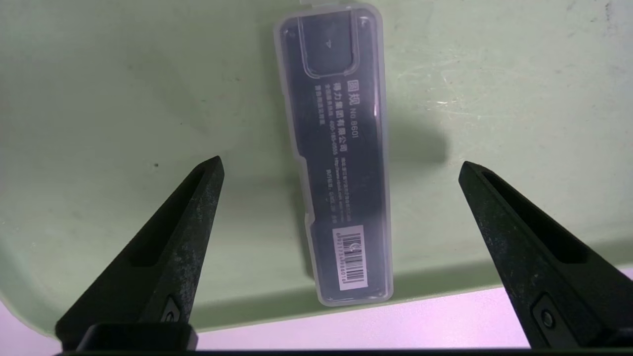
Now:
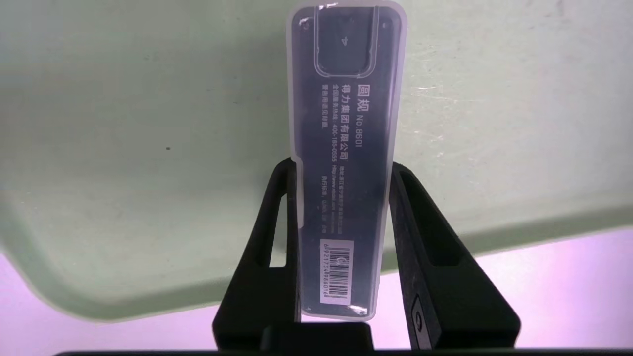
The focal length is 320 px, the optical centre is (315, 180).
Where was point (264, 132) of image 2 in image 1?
[262, 149]
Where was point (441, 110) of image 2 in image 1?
[462, 127]
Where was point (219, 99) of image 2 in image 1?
[212, 112]
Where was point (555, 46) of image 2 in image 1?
[598, 55]
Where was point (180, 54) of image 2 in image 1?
[168, 62]
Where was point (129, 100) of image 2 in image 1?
[113, 111]
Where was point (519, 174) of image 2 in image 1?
[547, 198]
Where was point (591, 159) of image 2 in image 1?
[632, 183]
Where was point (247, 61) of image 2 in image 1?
[244, 70]
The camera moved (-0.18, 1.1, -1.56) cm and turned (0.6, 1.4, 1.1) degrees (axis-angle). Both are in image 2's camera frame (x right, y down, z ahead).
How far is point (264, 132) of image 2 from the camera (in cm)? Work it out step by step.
Match in image 1: (262, 149)
Lens distortion: small
Without the rotation = (262, 149) rotated by (-0.6, -1.4, -1.1) degrees = (253, 153)
Disparity in y = 153 - 132 = 21 px
Pixels from centre = 153 - 180 = -27 px
Depth = (focal length * move down - pixels from centre * move ahead) / disparity = (320 * 1.1 - (-27) * (-1.56)) / 21 = (352 - 42.12) / 21 = 309.88 / 21 = 14.8 cm
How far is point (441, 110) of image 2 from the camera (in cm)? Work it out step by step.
Match in image 1: (462, 127)
Lens distortion: small
Without the rotation = (462, 127) rotated by (-0.6, -1.4, -1.1) degrees = (451, 128)
Disparity in y = 128 - 110 = 18 px
Pixels from centre = 128 - 180 = -52 px
Depth = (focal length * move down - pixels from centre * move ahead) / disparity = (320 * 1.1 - (-52) * (-1.56)) / 18 = (352 - 81.12) / 18 = 270.88 / 18 = 15.0 cm
